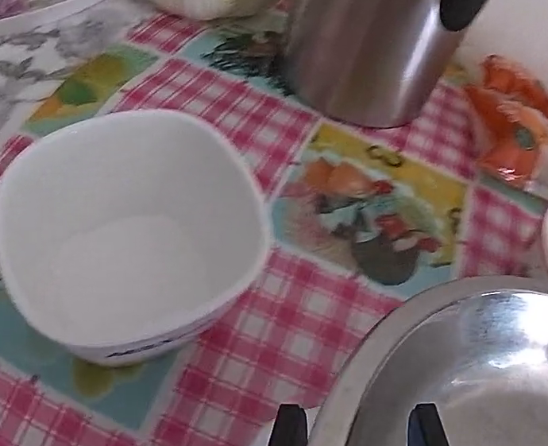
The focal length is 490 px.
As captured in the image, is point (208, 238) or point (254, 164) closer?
point (208, 238)

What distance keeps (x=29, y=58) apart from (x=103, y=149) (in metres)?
0.181

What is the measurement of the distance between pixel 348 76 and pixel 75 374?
24.8 centimetres

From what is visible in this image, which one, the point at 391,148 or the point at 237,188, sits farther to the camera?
the point at 391,148

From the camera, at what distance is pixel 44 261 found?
0.701ft

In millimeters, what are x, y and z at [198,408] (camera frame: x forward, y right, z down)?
(204, -35, 81)

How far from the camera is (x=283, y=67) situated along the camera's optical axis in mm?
353

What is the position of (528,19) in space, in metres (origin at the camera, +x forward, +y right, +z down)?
(0.412, 0.243, -0.215)

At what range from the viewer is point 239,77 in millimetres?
353

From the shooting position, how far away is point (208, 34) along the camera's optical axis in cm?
38.1

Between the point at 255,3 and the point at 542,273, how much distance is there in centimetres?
29.4

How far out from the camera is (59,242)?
22.7cm

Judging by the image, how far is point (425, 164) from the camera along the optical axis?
334 millimetres

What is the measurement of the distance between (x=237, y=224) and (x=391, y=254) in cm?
10.9

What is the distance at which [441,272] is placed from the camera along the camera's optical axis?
27.7cm

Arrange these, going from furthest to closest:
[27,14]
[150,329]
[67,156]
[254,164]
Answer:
[27,14], [254,164], [67,156], [150,329]

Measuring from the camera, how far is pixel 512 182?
328 millimetres
